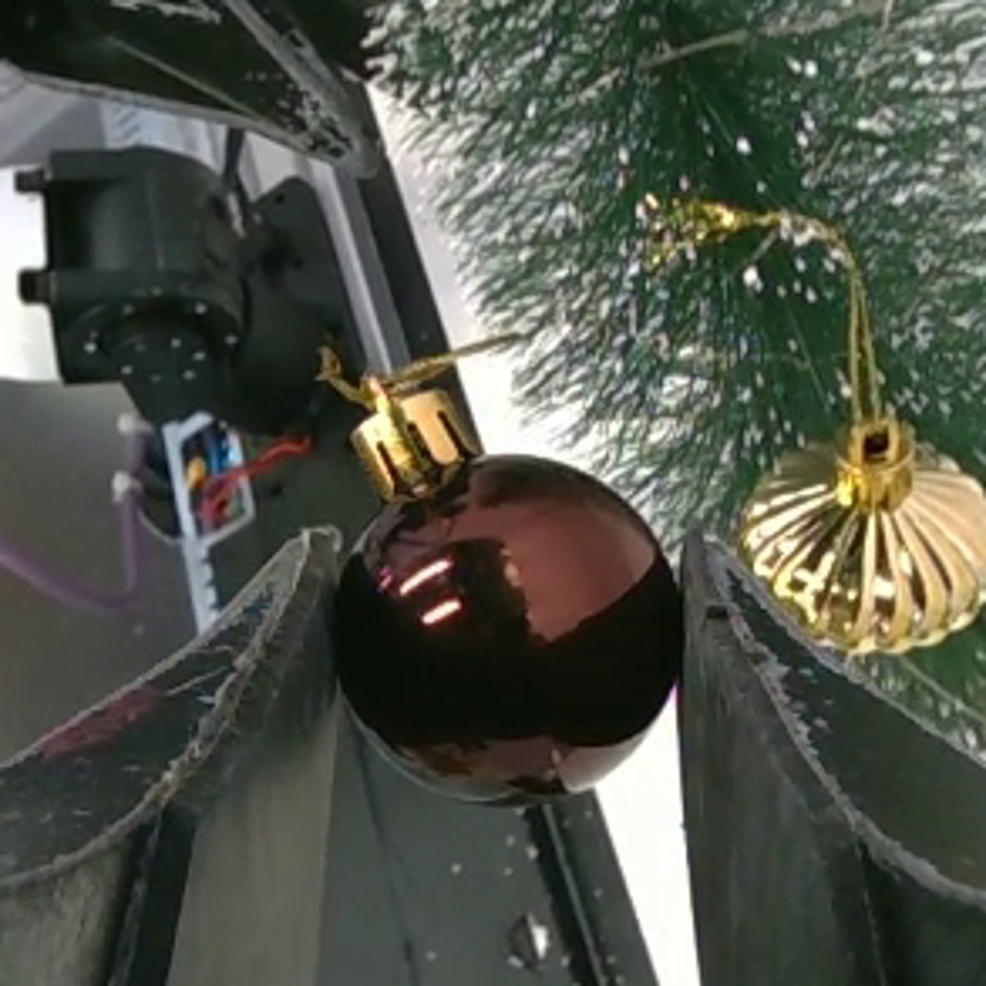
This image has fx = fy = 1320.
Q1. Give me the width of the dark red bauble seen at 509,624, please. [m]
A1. 0.035 m

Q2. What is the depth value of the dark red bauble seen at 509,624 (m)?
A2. 0.125 m

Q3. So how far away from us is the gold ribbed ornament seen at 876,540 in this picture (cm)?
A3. 19.5 cm

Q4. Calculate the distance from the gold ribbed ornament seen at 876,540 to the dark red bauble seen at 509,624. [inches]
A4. 3.4 in

